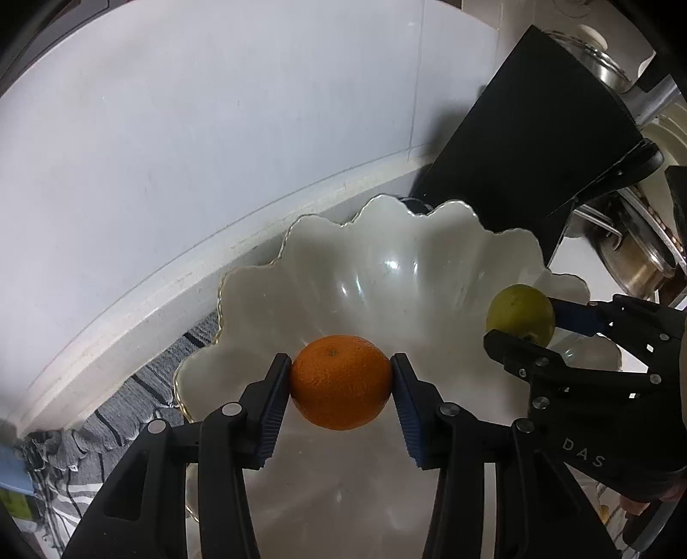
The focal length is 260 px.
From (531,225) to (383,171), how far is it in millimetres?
155

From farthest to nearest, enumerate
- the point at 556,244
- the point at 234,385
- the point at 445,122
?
the point at 445,122 > the point at 556,244 > the point at 234,385

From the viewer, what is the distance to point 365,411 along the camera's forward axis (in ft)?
0.31

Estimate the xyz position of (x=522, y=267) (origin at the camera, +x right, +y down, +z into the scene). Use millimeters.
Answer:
(145, -20, 174)

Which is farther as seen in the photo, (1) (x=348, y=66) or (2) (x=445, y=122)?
(2) (x=445, y=122)

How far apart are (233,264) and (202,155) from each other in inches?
3.51

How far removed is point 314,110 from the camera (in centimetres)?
16.3

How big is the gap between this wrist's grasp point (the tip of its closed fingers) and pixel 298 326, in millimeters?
53

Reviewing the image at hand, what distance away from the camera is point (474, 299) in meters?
0.20

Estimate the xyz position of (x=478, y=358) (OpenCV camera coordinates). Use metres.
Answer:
(0.105, 0.050, 0.178)

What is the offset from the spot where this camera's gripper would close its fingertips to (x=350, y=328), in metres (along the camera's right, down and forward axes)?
(0.007, -0.009, 0.061)

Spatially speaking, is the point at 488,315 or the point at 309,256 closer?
the point at 488,315

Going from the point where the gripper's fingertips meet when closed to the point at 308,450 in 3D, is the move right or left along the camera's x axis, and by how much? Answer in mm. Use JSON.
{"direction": "left", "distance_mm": 20}

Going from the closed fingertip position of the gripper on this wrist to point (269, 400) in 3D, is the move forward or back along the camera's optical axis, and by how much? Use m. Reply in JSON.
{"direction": "back", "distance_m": 0.050}

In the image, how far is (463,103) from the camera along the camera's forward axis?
0.827ft

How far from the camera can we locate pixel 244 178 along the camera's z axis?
0.558 feet

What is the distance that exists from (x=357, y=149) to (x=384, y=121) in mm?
41

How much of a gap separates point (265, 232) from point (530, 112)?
0.748ft

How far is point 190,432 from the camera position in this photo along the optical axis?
65 millimetres

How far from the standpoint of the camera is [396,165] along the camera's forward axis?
0.847 ft

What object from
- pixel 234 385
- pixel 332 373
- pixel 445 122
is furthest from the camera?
pixel 445 122

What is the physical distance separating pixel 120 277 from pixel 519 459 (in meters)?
0.24

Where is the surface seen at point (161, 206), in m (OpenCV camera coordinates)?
(-0.118, -0.057, 0.138)

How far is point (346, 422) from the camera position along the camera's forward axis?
0.09m

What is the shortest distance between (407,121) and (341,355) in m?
0.25

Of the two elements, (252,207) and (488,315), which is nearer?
(488,315)

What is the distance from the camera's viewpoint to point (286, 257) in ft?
0.55
